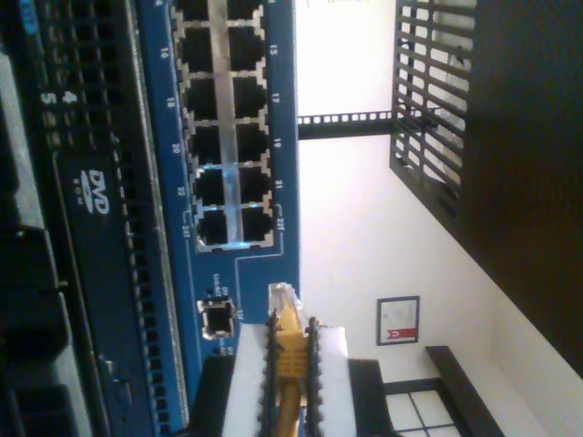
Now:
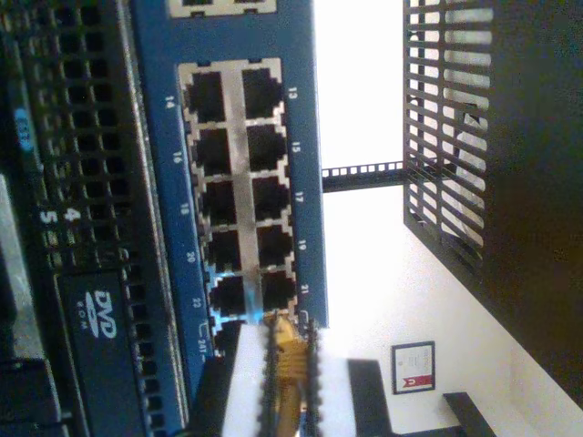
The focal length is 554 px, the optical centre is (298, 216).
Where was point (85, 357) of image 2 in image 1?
[80, 230]
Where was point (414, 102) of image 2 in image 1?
[405, 46]
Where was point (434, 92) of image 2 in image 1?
[423, 35]
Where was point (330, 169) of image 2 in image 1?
[321, 116]
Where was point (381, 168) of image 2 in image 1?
[372, 117]
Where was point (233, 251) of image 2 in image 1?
[214, 146]
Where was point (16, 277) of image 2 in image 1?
[19, 151]
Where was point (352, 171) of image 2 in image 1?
[344, 119]
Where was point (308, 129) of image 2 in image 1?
[284, 33]
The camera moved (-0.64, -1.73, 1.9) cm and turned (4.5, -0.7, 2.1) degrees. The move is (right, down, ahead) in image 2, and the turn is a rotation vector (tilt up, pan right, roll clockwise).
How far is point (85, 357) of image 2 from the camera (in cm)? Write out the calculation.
Same point in image 1: (80, 230)
Lens distortion: small
Without the rotation = (80, 230) rotated by (-4.5, 0.7, -2.1) degrees = (88, 281)
Shift in y = 281 - 357 = -76 px
Pixels from centre = 281 - 216 = 65 px
Depth = (focal length · move down - pixels from centre · move ahead) / shift = (554 · (-1.73) - 65 · 1.9) / (-76) = (-958.42 - 123.5) / (-76) = -1081.92 / (-76) = 14.2 cm
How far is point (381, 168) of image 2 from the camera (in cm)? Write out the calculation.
Same point in image 1: (372, 117)
Lens distortion: small
Without the rotation = (372, 117) rotated by (-4.5, 0.7, -2.1) degrees = (375, 159)
Shift in y = 159 - 168 = -9 px, too small to triangulate
Estimated depth ≈ 90.1 cm
